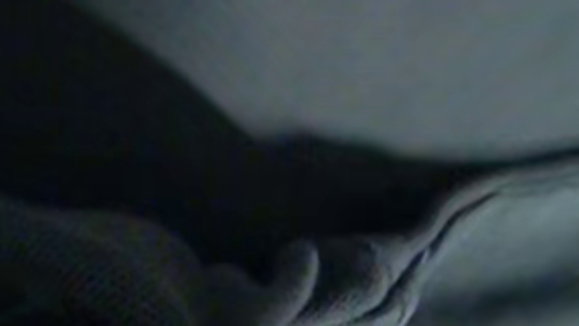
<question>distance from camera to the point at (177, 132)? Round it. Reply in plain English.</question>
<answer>From the lens, the point at (177, 132) is about 5 in away.</answer>
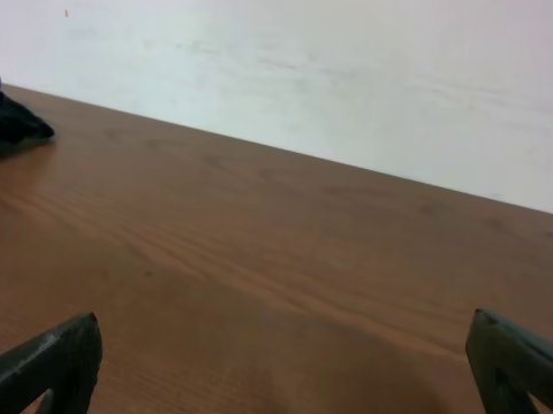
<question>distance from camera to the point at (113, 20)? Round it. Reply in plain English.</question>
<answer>From the lens, the point at (113, 20) is about 26 in away.</answer>
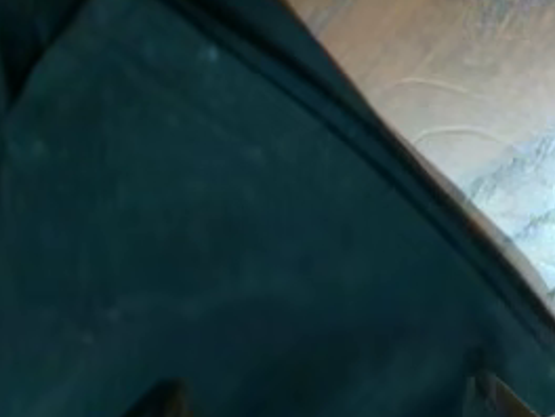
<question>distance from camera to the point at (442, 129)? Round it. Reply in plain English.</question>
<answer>From the lens, the point at (442, 129) is about 7 in away.</answer>
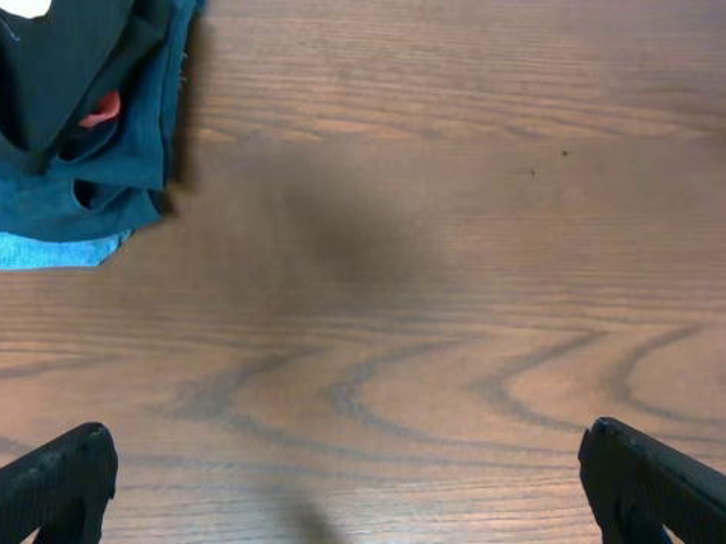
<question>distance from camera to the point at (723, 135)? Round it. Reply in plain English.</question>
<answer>From the lens, the point at (723, 135) is about 18 in away.</answer>
